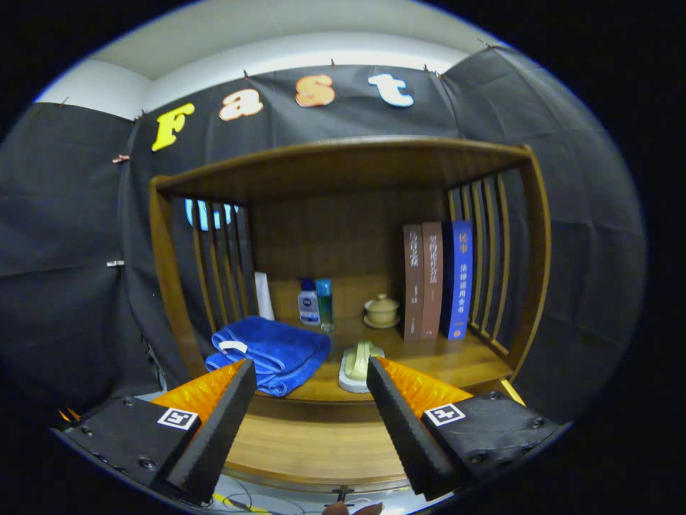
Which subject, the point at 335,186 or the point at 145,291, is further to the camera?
the point at 145,291

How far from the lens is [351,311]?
611mm

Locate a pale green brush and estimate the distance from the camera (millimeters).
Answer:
[359,365], 308 millimeters

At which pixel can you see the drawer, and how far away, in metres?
[313, 440], 0.263 metres

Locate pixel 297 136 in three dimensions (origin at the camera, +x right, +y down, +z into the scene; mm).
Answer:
(-171, -586, 847)

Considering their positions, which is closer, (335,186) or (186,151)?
(335,186)

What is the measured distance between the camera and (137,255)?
85.3cm

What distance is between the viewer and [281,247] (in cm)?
59.4

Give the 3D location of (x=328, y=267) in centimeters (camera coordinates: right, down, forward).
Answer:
(-3.7, 2.8, 59.7)

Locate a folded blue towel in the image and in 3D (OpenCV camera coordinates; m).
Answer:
(274,351), at (-0.104, 0.168, 0.325)

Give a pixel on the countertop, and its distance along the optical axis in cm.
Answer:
(456, 361), 34.2 cm

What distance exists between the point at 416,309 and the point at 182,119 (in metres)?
1.427

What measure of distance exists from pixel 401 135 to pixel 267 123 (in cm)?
58.4

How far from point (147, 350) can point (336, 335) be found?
122.4 centimetres

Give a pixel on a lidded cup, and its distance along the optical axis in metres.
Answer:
(381,310), 0.509 metres

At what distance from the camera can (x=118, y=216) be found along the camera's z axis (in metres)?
0.796

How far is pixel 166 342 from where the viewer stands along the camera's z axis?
35.97 inches

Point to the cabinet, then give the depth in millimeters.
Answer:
(349, 172), 343 millimeters

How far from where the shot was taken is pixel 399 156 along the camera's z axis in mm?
272

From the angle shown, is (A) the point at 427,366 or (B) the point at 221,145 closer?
(A) the point at 427,366

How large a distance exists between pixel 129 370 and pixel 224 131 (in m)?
1.617

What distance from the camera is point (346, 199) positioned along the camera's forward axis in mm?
575

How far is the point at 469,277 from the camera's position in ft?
1.323
